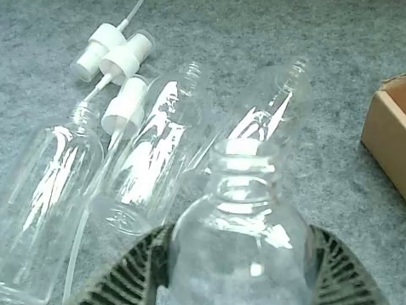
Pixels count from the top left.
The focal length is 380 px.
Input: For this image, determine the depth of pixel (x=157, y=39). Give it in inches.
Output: About 12.0 inches.
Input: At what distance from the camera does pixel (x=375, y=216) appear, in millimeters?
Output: About 199 millimeters.
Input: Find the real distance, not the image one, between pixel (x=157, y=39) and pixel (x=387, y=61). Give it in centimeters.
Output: About 17.1 centimeters.
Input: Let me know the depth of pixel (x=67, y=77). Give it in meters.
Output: About 0.287 meters.
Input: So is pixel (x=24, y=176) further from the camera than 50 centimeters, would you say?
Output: No.
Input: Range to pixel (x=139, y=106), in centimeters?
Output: About 24.3 centimeters.
